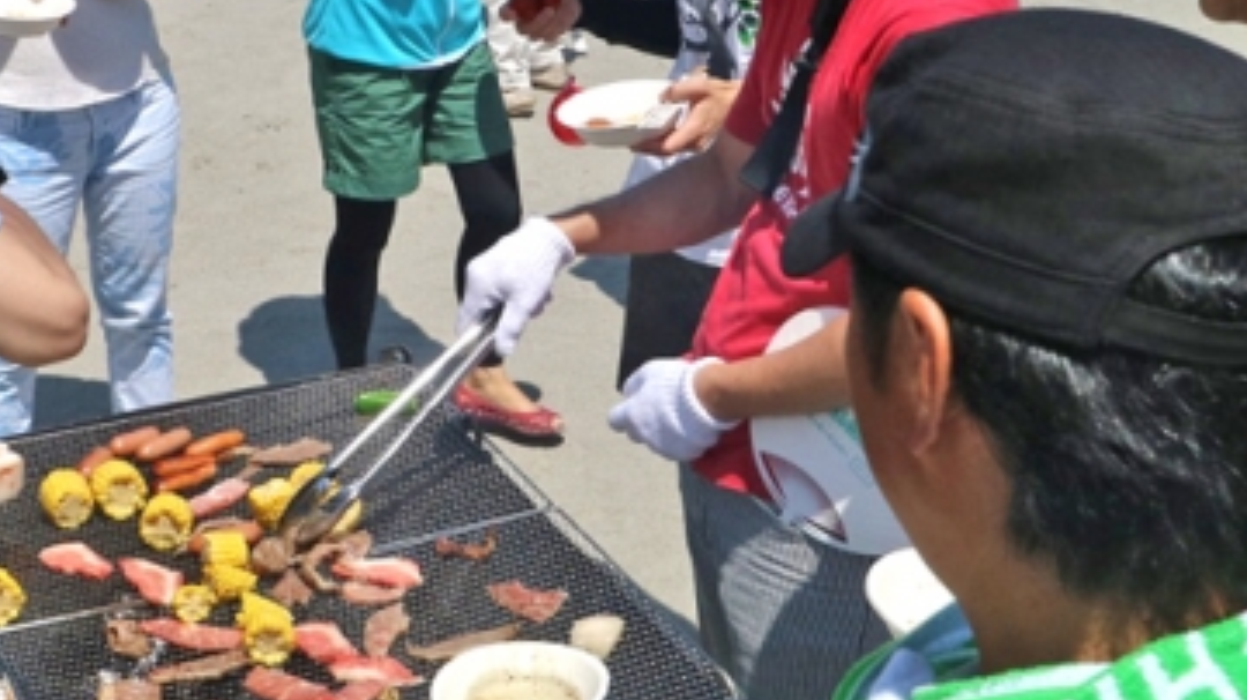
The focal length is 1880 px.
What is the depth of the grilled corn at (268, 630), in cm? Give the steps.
Edge pixels: (264, 596), (264, 666)
Actual size ≈ 10.2 cm
Size in the image = 666 - 596 = 70 px
Distance = focal length × actual size / size in the image = 1880 × 10.2 / 70 = 273.9 cm
